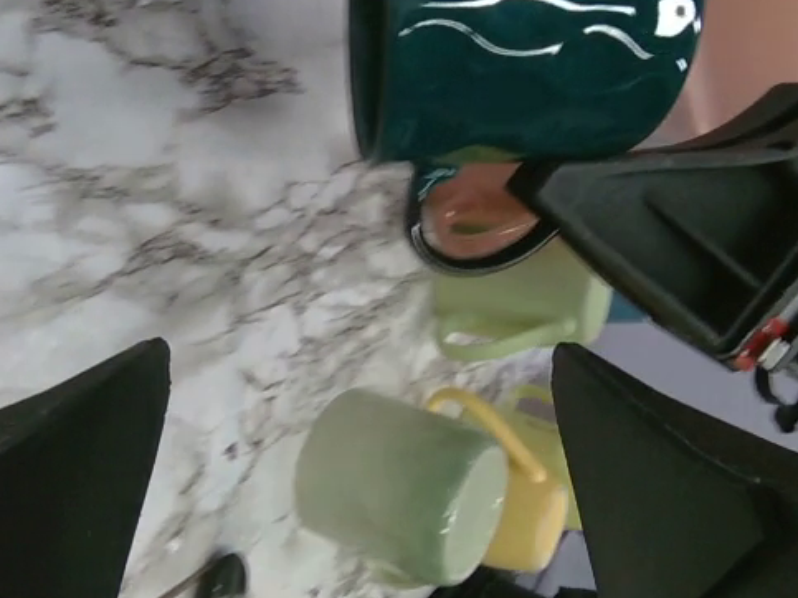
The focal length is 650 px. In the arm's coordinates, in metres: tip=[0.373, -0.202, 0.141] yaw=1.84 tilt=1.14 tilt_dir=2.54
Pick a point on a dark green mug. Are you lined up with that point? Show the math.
Dark green mug: at (524, 5)
Where the gripper would land if lowered vertically: (45, 283)
Offset right in the image ≈ 0.041 m
Offset up in the image ≈ 0.079 m
Image right, in the arm's axes = (cos(yaw), sin(yaw)) = (cos(1.84), sin(1.84)) = (-0.266, 0.964)
Image up, in the arm's axes = (-sin(yaw), cos(yaw)) = (-0.964, -0.266)
Move = offset right × image right + offset up × image up = 0.041 × (-0.266, 0.964) + 0.079 × (-0.964, -0.266) = (-0.087, 0.019) m
Target = tip + move = (0.373, -0.202) + (-0.087, 0.019) = (0.286, -0.183) m
Length of the move = √((-0.087)² + 0.019²) = 0.089 m
Lined up (within 0.02 m)? 0.089 ≥ 0.02, so no
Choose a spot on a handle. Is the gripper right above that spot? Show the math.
Handle: at (476, 407)
Where the gripper would land if lowered vertically: (45, 283)
Offset right in the image ≈ 0.251 m
Offset up in the image ≈ -0.138 m
Image right, in the arm's axes = (cos(yaw), sin(yaw)) = (cos(1.84), sin(1.84)) = (-0.266, 0.964)
Image up, in the arm's axes = (-sin(yaw), cos(yaw)) = (-0.964, -0.266)
Move = offset right × image right + offset up × image up = 0.251 × (-0.266, 0.964) + (-0.138) × (-0.964, -0.266) = (0.066, 0.279) m
Target = tip + move = (0.373, -0.202) + (0.066, 0.279) = (0.439, 0.077) m
Length of the move = √(0.066² + 0.279²) = 0.287 m
Lined up (within 0.02 m)? 0.287 ≥ 0.02, so no
